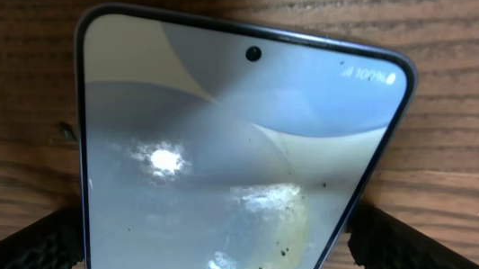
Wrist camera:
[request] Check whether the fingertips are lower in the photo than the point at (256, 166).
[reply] yes
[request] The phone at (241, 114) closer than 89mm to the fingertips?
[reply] yes
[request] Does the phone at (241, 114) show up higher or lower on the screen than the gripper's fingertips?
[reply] higher
